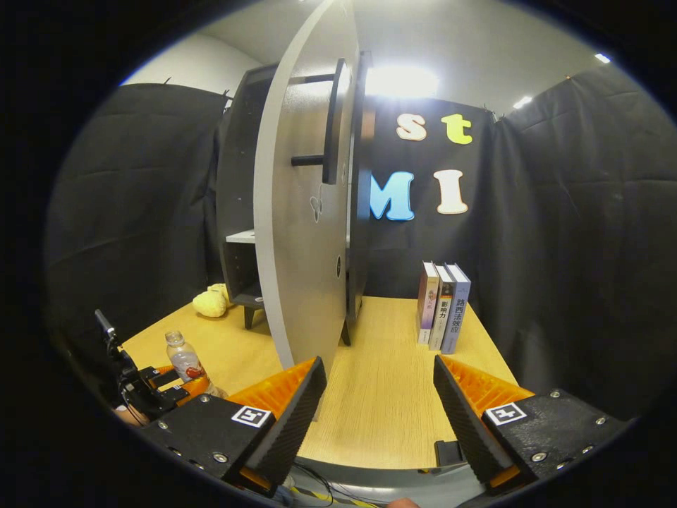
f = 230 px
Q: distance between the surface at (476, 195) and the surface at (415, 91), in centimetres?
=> 82.2 cm
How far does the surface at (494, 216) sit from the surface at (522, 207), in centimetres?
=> 18.3 cm
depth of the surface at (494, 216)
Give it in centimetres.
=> 87.8 cm
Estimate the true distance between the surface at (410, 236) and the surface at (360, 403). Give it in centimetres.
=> 84.8 cm
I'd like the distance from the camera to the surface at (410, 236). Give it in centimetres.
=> 101.7 cm
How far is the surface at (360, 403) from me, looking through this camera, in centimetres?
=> 36.0 cm
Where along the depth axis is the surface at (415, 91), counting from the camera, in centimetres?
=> 95.2 cm
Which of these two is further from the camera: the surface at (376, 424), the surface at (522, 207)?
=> the surface at (522, 207)
